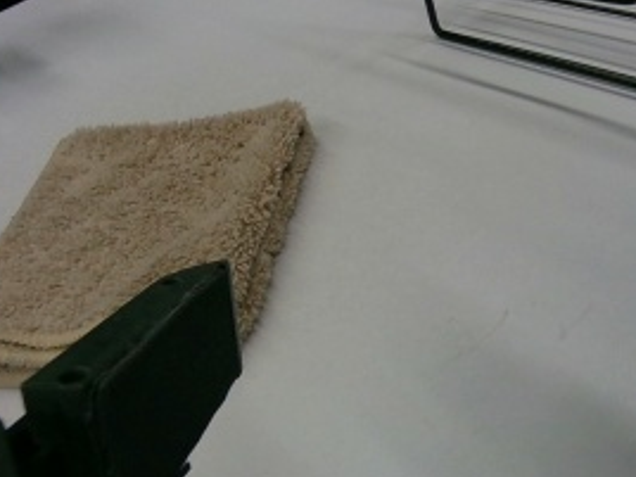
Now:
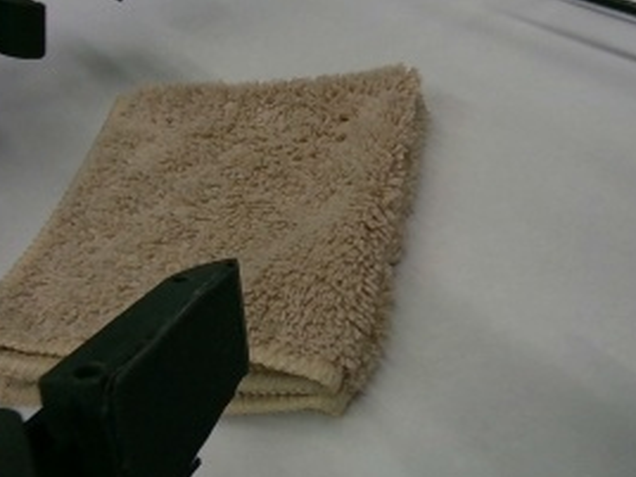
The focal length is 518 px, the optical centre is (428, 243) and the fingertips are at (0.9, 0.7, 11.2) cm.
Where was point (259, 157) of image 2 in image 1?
[171, 179]
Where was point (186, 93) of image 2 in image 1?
[116, 134]
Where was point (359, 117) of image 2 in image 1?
[250, 142]
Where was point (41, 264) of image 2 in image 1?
out of view
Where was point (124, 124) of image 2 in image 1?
[64, 161]
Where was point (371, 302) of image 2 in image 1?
[243, 278]
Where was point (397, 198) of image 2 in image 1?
[273, 201]
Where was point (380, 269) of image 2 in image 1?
[254, 254]
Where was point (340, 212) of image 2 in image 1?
[225, 213]
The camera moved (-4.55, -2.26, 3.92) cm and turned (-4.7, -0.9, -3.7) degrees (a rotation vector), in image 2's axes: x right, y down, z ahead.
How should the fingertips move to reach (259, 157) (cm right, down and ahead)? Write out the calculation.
Match in image 1: (171, 179)
Lens distortion: small
With the camera's turn undone = (171, 179) rotated by (4.7, 0.9, 3.7) degrees = (183, 120)
Shift in x = 183 - 259 = -76 px
Pixels from centre = 183 - 428 = -245 px
Depth = (focal length * move right - pixels from centre * move ahead) / shift = (518 * (-4.55) - (-245) * 3.92) / (-76) = (-2356.9 - (-960.4)) / (-76) = -1396.5 / (-76) = 18.4 cm
Right of the camera = (x - centre x) * depth / focal length = (259 - 428) * 18.4 / 518 = -6.0 cm
Down from the camera = (y - centre y) * depth / focal length = (157 - 243) * 18.4 / 518 = -3.1 cm
Offset = (right, down, depth) - fingertips = (-6.0, -3.1, 18.4) - (0.9, 0.7, 11.2) = (-6.9, -3.8, 7.2) cm
Is that point where the fingertips would close? no
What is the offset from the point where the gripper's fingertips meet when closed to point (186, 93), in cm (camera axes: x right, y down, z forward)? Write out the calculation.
Match in image 1: (116, 134)
Lens distortion: small
With the camera's turn undone = (116, 134) rotated by (4.7, 0.9, 3.7) degrees = (129, 70)
Shift in x = 129 - 186 = -57 px
Pixels from centre = 129 - 428 = -299 px
Depth = (focal length * move right - pixels from centre * move ahead) / shift = (518 * (-4.55) - (-299) * 3.92) / (-57) = (-2356.9 - (-1172.08)) / (-57) = -1184.82 / (-57) = 20.8 cm
Right of the camera = (x - centre x) * depth / focal length = (186 - 428) * 20.8 / 518 = -9.7 cm
Down from the camera = (y - centre y) * depth / focal length = (93 - 243) * 20.8 / 518 = -6.0 cm
Offset = (right, down, depth) - fingertips = (-9.7, -6.0, 20.8) - (0.9, 0.7, 11.2) = (-10.6, -6.7, 9.6) cm
Is that point where the fingertips would close? no
